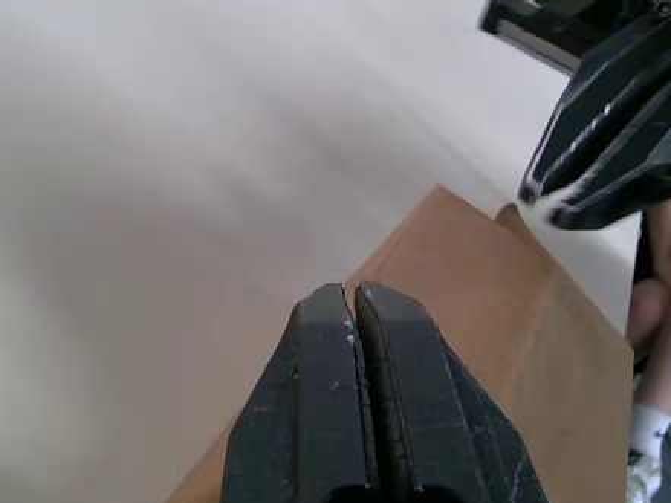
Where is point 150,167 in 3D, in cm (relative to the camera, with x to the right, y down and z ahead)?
(-6.1, -2.8, 19.5)

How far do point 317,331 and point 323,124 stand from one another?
0.21m

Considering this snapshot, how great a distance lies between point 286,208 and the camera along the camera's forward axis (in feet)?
0.72

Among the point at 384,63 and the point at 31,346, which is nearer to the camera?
the point at 31,346

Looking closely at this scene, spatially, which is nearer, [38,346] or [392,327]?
[392,327]

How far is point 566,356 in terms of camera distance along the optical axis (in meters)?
0.13

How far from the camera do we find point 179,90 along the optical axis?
22.9 cm

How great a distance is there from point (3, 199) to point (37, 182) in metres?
0.01

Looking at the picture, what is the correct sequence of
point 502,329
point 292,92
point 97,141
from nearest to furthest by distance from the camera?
point 502,329, point 97,141, point 292,92

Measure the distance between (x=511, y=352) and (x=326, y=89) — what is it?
0.20 meters

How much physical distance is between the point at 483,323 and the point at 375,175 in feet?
0.50

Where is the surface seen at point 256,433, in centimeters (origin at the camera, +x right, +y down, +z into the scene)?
(-0.8, 1.9, 6.3)

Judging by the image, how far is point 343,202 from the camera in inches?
9.58

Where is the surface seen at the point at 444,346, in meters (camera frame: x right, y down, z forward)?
(0.013, 0.012, 0.074)

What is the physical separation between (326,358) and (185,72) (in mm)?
196

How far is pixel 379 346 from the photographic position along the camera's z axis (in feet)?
0.24

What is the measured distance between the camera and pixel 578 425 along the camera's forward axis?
126 mm

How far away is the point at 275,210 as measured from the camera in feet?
0.71

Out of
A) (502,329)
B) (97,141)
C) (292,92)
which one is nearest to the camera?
(502,329)

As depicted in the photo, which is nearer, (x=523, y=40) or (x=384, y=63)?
(x=523, y=40)

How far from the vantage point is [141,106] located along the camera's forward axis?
0.21m

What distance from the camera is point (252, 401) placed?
6.8 centimetres

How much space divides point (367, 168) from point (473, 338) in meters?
0.16
